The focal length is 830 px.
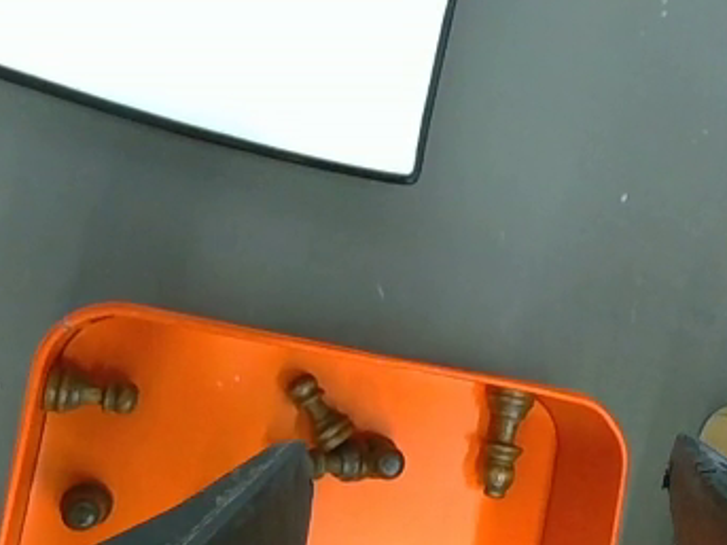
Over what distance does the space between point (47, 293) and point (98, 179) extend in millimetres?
42

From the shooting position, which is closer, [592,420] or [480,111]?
[592,420]

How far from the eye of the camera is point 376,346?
31.0 cm

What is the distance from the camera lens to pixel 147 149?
301 millimetres

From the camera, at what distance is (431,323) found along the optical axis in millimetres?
316

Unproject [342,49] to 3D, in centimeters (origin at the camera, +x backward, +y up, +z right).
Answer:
(-30.0, 7.6, -0.6)

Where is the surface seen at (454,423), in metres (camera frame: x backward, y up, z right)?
(-0.310, -0.057, 0.035)

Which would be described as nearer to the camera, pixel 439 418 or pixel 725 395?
pixel 439 418

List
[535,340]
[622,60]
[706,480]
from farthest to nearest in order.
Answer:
[622,60]
[535,340]
[706,480]

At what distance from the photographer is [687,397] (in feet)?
1.102

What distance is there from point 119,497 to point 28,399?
6.6 centimetres

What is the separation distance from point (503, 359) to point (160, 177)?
0.141m

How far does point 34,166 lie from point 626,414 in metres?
0.237

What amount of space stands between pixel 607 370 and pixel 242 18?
19.0cm

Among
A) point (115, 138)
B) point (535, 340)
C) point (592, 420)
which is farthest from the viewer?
point (535, 340)

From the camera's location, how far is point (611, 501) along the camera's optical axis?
26.5cm

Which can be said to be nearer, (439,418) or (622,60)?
(439,418)

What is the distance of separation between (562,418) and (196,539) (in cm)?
23.0

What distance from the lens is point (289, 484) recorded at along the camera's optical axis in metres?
0.133

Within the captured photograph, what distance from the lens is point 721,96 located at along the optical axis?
1.165 ft

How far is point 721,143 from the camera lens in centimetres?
35.3

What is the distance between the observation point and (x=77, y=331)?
0.276 metres

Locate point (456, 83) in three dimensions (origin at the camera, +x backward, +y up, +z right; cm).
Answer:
(-32.9, 7.3, 3.7)
